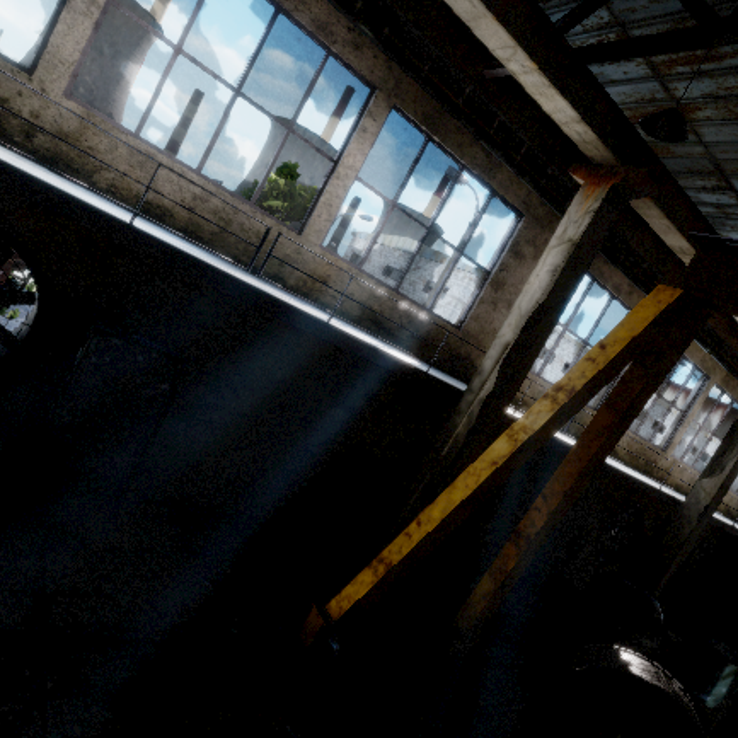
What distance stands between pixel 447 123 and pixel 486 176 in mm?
1326

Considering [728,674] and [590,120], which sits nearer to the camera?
[590,120]

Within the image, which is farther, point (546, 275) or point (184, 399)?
point (184, 399)

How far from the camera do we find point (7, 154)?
5660 millimetres

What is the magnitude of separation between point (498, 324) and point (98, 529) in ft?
27.6

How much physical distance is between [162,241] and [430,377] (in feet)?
13.5

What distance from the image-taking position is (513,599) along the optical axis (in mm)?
13516

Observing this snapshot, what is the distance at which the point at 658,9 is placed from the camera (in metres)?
7.07

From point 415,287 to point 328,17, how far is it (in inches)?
1462

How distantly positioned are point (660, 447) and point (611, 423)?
38.3ft

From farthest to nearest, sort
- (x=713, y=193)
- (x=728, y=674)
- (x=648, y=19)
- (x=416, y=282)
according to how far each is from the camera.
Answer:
(x=416, y=282) > (x=728, y=674) > (x=713, y=193) > (x=648, y=19)

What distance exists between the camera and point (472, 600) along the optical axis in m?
8.66

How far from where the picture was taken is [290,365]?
377 inches

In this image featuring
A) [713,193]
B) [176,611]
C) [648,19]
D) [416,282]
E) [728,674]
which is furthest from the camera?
[416,282]

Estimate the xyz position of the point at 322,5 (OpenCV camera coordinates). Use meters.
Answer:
(-0.68, -5.24, 7.77)

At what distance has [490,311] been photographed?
452 inches

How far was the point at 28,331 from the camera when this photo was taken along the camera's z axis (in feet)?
24.2

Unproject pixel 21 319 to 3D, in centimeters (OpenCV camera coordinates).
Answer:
(-987, -139, 1504)

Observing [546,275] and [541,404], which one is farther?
[546,275]

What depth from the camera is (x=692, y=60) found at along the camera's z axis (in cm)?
764

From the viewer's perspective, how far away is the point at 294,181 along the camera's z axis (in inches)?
975

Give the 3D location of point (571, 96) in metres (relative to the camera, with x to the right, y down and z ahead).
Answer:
(2.45, -3.32, 6.69)

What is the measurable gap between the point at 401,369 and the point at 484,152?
487 cm
